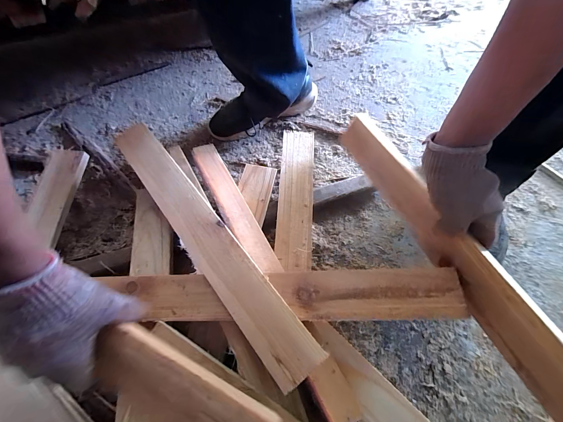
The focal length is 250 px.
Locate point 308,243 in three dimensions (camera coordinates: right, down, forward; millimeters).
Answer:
(45, 55, 430)

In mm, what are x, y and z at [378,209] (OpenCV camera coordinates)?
(193, -3, 506)

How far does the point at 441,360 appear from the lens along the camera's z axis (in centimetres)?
37.5

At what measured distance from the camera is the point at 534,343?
0.268 m

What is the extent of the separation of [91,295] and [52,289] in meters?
0.036

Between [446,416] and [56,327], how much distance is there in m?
0.478

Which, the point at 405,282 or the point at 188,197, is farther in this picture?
the point at 188,197

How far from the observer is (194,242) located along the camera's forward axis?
1.201 ft

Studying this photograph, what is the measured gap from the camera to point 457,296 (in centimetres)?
31.5

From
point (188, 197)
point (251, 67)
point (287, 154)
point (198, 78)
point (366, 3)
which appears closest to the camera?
point (188, 197)

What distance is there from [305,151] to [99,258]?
0.412 metres

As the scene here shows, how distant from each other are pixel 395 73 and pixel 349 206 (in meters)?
0.475

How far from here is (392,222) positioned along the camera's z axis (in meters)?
0.489

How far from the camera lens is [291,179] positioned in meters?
0.478

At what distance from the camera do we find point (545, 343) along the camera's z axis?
0.856 feet

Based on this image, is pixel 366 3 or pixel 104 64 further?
pixel 366 3

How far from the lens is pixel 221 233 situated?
37.1 centimetres

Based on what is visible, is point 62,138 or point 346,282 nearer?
point 346,282

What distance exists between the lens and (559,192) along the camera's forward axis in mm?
514

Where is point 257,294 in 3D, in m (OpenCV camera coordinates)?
(-0.031, 0.107, 0.327)

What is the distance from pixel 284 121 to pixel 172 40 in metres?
0.584

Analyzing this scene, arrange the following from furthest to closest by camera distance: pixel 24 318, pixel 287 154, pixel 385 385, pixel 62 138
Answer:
1. pixel 62 138
2. pixel 287 154
3. pixel 385 385
4. pixel 24 318

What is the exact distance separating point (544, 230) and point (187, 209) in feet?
2.159
